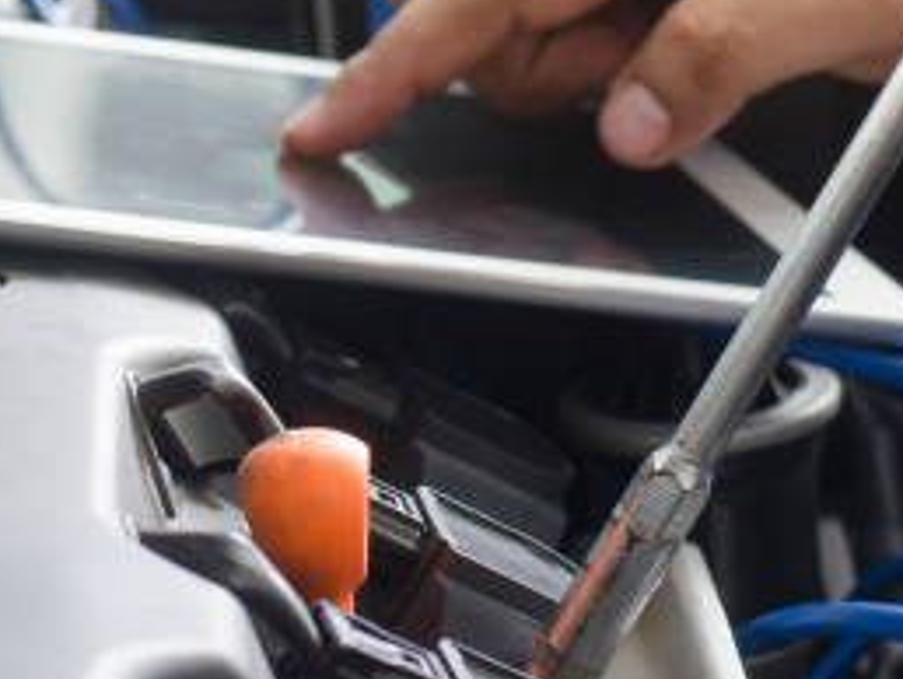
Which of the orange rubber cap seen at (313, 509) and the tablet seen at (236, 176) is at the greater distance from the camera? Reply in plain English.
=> Checking the orange rubber cap seen at (313, 509) against the tablet seen at (236, 176), the farther from the camera turns out to be the tablet.
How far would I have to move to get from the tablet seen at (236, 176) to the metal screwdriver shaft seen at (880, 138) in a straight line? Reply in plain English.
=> Taking depth into account, the tablet seen at (236, 176) and the metal screwdriver shaft seen at (880, 138) are 117 millimeters apart.
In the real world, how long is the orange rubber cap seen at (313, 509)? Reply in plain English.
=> The longest measurement of the orange rubber cap seen at (313, 509) is around 25 millimeters.
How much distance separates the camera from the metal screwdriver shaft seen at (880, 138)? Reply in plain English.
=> Seen from the camera, the metal screwdriver shaft seen at (880, 138) lies at a depth of 487 millimeters.
